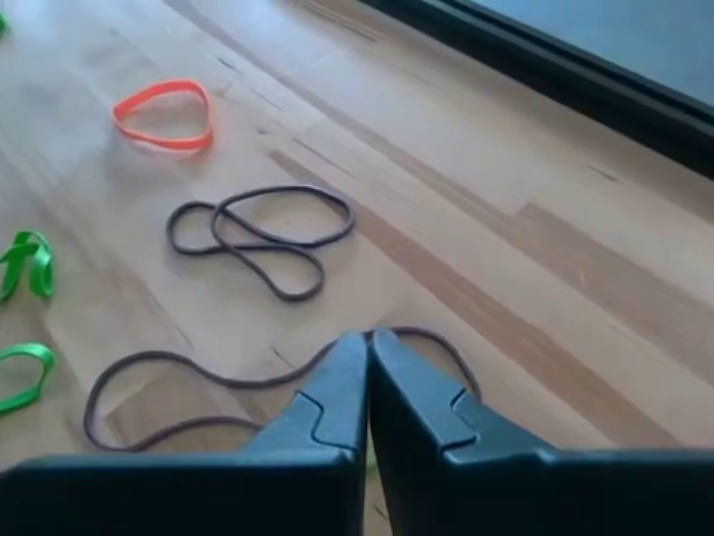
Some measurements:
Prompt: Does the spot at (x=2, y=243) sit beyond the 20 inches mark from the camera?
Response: nope

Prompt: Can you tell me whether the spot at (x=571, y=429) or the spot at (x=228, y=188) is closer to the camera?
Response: the spot at (x=571, y=429)

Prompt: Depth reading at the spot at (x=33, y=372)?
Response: 7.6 inches

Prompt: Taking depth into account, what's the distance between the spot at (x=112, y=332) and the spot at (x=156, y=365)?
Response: 1.1 inches

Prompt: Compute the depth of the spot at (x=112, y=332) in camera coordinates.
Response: 7.9 inches

